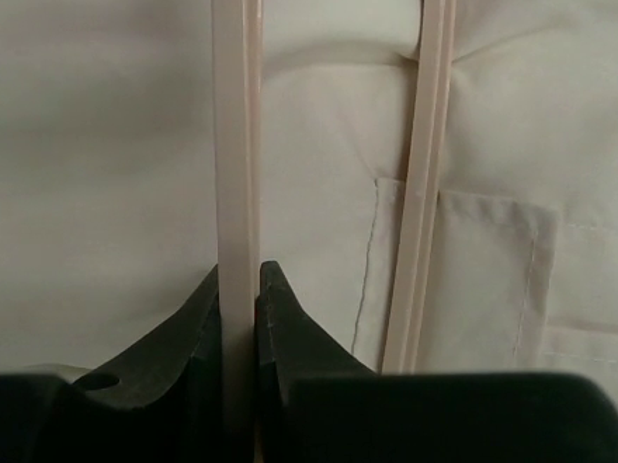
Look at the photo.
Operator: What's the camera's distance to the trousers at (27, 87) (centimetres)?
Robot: 18.0 centimetres
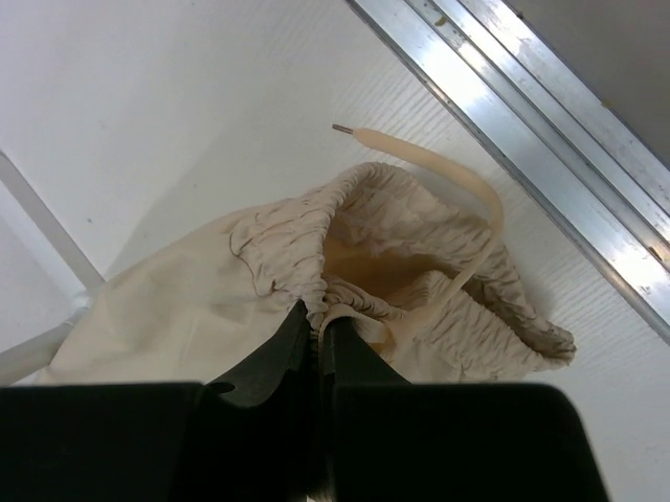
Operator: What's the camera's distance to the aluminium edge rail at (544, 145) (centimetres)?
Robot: 22.9 centimetres
